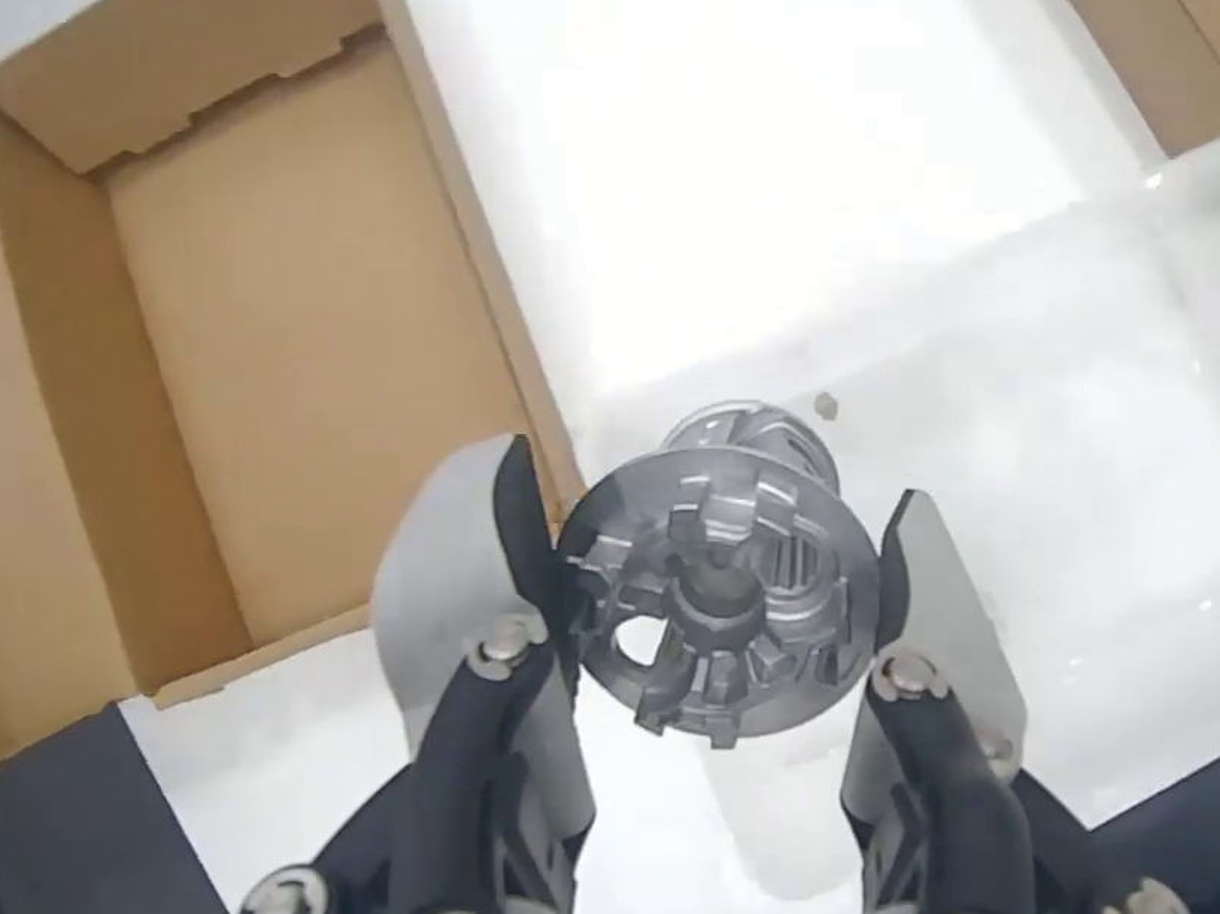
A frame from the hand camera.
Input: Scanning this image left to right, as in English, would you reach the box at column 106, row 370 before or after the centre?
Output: before
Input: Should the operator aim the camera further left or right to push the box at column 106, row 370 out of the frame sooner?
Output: right
